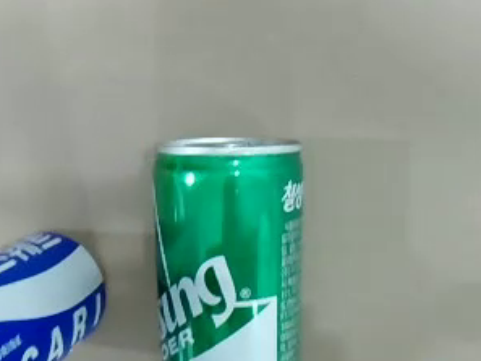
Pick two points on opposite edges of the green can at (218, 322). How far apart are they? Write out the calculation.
Actual size ≈ 4.8 cm
Opposite edges: (159, 322), (298, 322)
Size in pixels = 298 - 159 = 139 px
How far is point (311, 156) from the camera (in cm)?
22.4
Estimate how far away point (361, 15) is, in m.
0.210
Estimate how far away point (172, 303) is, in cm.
19.6
